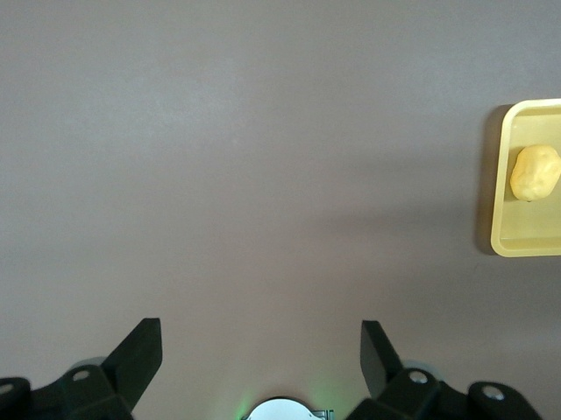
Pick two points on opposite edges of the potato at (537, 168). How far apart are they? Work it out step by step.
Actual size ≈ 9.0 cm
Opposite edges: (527, 200), (545, 145)
Size in pixels = √((545 - 527)² + (200 - 145)²) = 58 px
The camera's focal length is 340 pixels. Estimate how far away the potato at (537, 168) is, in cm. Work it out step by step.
Distance = focal length · actual size / size in pixels = 340 · 9.0 / 58 = 52.8 cm
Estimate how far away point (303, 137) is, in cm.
57.2
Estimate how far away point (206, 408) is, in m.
0.69
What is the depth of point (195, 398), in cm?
68.8
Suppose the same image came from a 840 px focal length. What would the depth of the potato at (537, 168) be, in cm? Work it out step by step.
Distance = focal length · actual size / size in pixels = 840 · 9.0 / 58 = 130.3 cm
